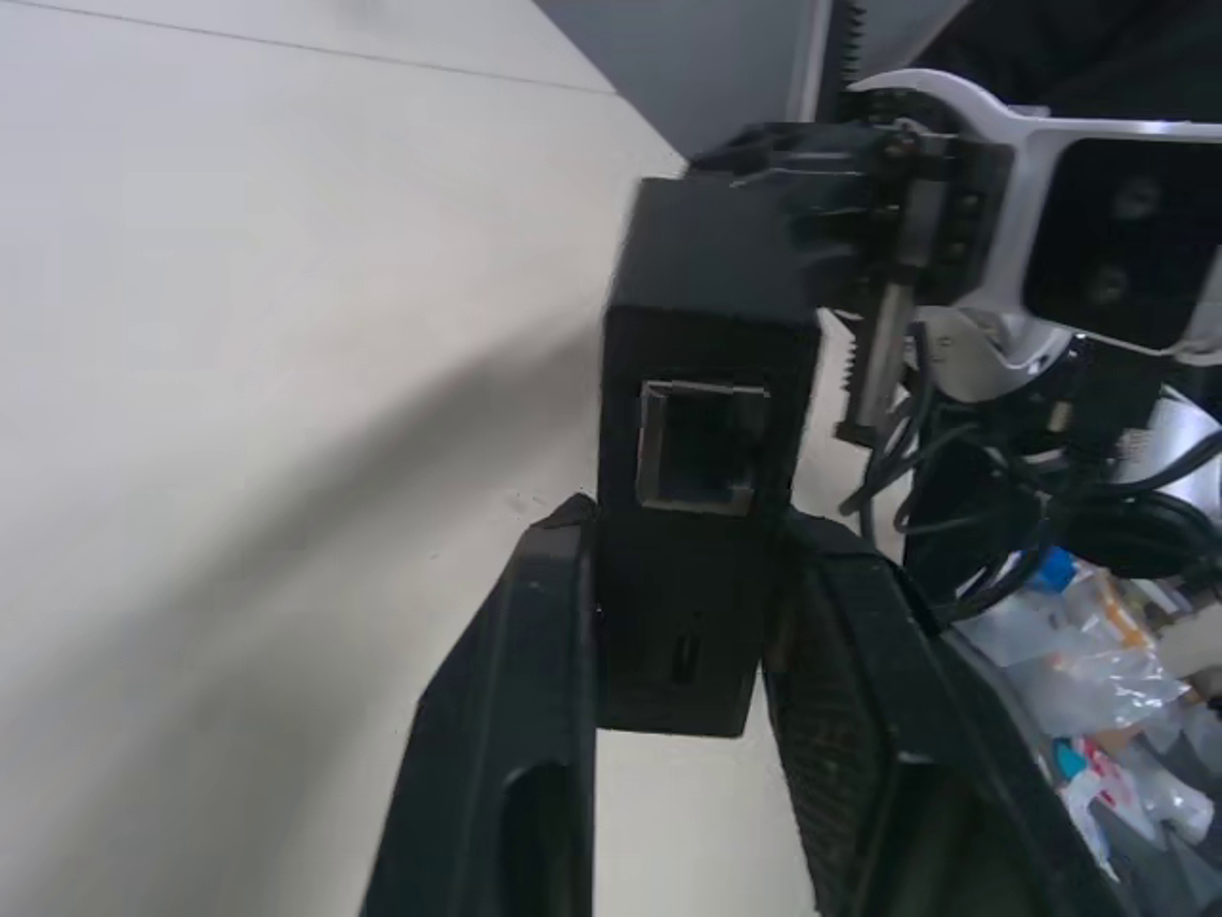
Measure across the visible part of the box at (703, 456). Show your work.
Actual size ≈ 2.0 cm
Edge pixels: (601, 453), (795, 460)
Apparent size = sqrt((795 - 601)^2 + (460 - 453)^2) = 194 px
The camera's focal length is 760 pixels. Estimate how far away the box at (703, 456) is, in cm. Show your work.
Depth = focal length * actual size / apparent size = 760 * 2.0 / 194 = 7.8 cm
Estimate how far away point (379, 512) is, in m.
0.20
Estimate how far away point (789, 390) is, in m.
0.07
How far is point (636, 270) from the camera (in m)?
0.08
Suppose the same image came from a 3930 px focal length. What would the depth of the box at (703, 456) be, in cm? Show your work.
Depth = focal length * actual size / apparent size = 3930 * 2.0 / 194 = 40.5 cm
